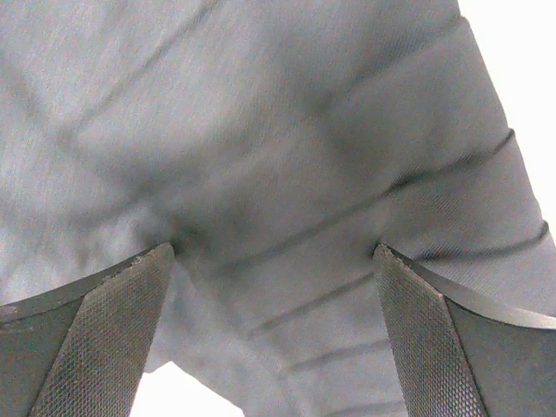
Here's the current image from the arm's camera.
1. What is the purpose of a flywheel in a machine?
A flywheel stores rotational energy and helps to keep the machine's speed steady.
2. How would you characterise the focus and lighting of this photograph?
The image is brightly lit but rather soft and blurry, with a washed-out white background.
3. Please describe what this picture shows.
Two dark, textured gripper fingers are positioned over a piece of wrinkled grey fabric that lies against a white background.
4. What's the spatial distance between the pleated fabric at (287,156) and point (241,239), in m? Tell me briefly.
approx 0.041 m
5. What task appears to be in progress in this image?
Handling or folding fabric.
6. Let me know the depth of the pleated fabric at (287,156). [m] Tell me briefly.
Looks like 0.119 m.
